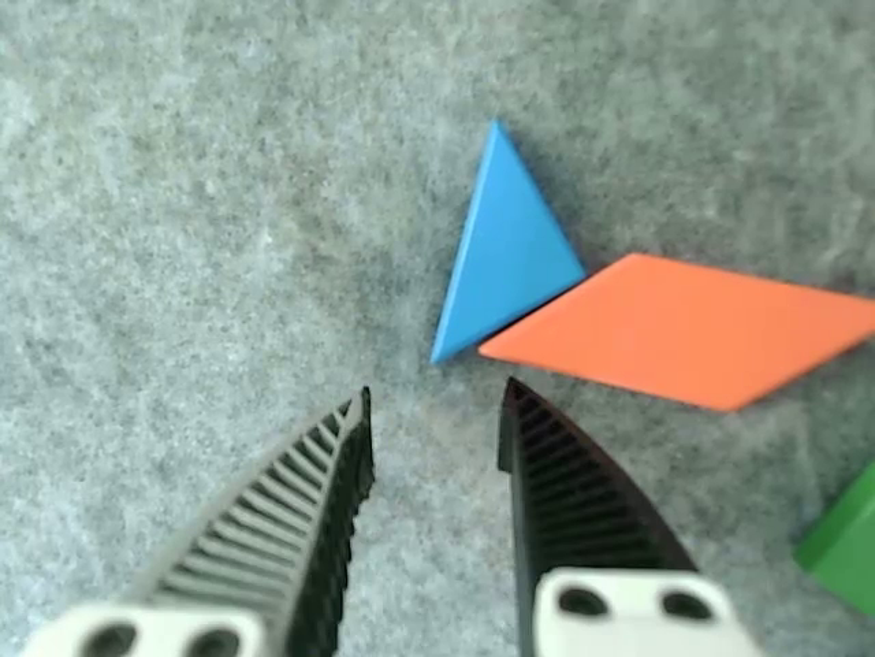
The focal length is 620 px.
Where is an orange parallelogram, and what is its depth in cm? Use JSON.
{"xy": [684, 329], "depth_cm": 11.2}
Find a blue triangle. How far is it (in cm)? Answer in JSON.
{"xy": [506, 255], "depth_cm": 11.4}
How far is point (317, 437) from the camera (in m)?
0.107
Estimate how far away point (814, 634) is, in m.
0.135
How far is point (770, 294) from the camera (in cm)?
11.0
